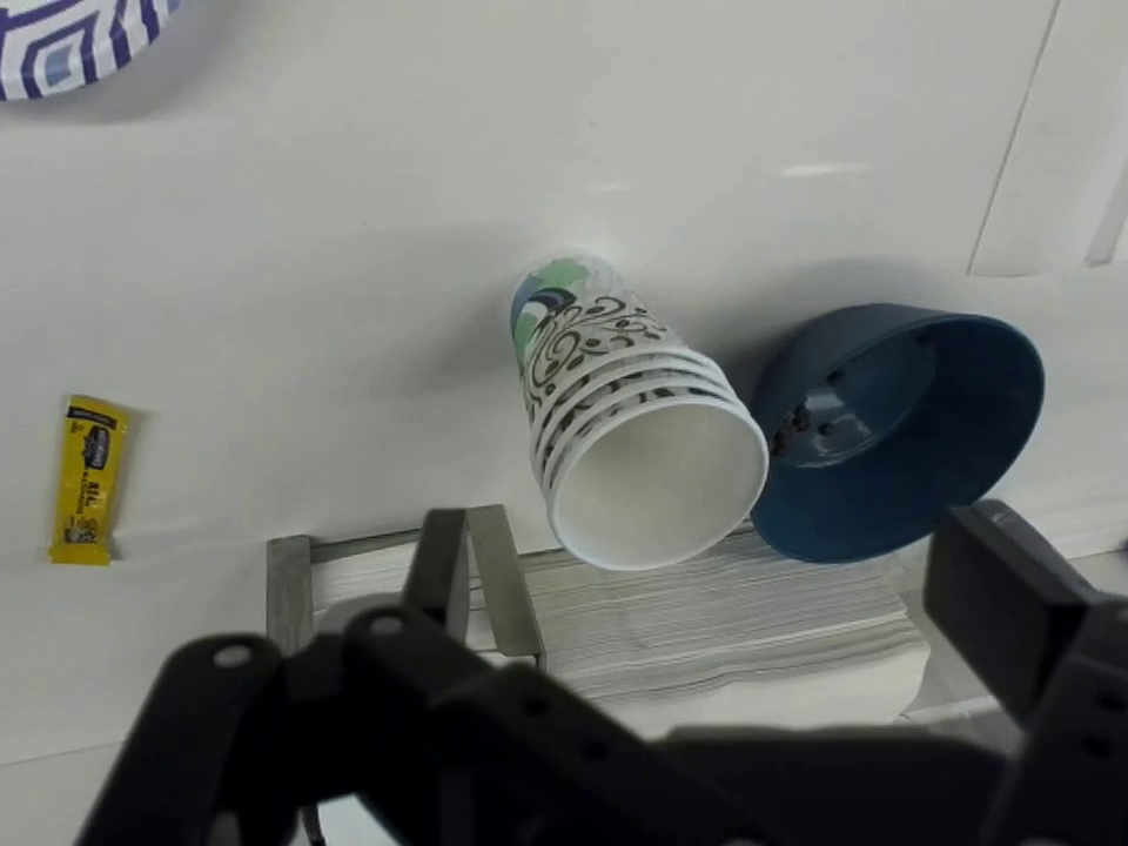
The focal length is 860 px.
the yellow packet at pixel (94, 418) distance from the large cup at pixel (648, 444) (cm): 26.9
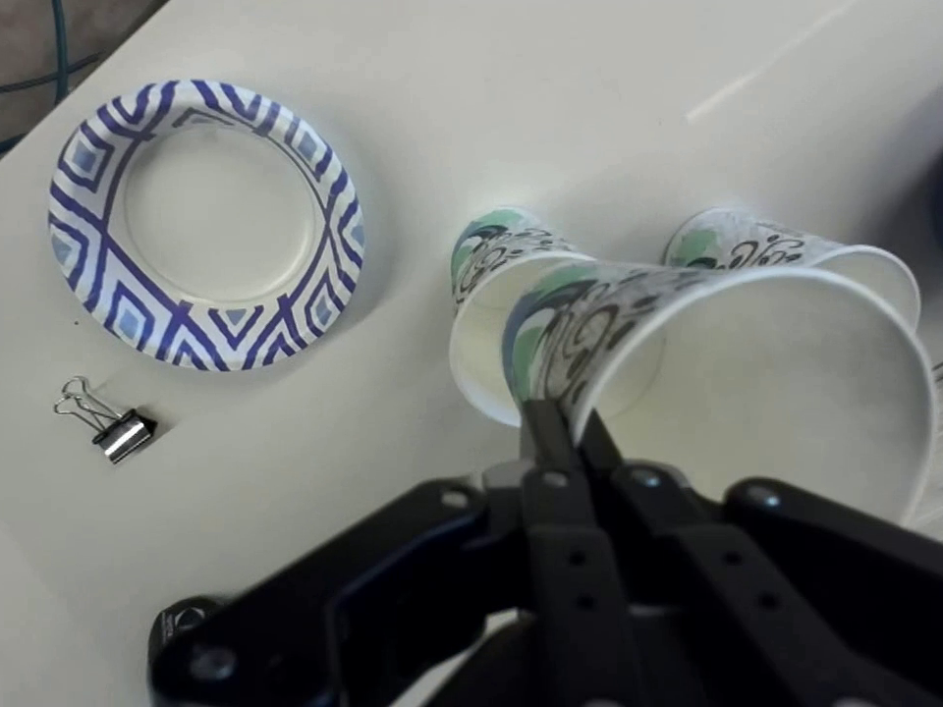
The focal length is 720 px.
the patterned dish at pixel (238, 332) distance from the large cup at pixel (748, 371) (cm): 28.1
